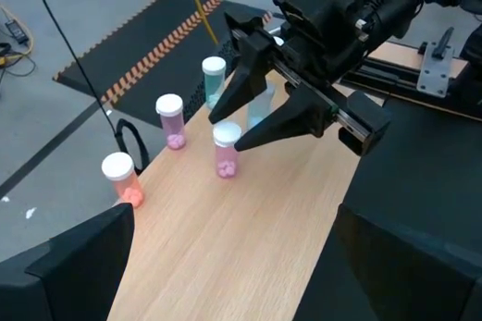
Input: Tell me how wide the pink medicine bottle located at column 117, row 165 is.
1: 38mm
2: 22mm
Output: 2: 22mm
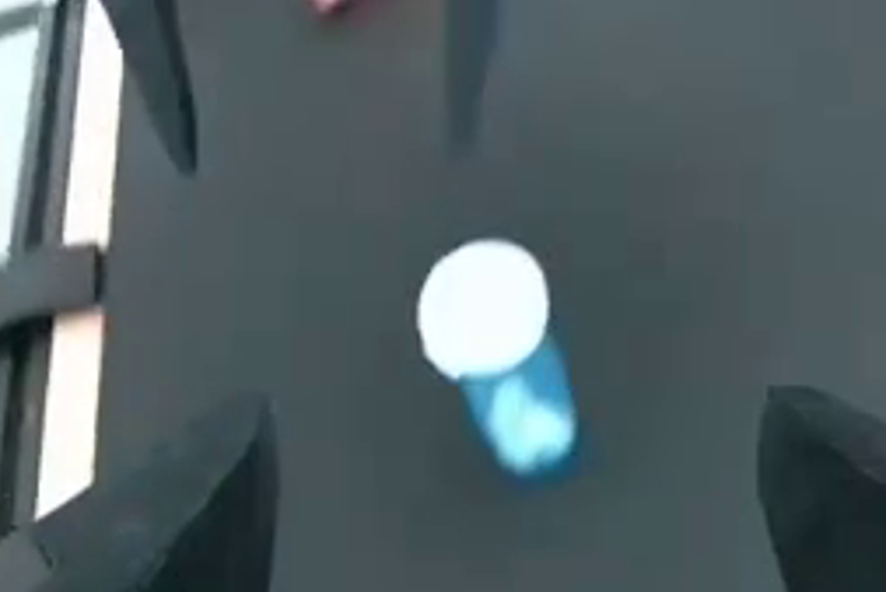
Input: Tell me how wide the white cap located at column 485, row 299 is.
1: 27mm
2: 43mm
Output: 1: 27mm
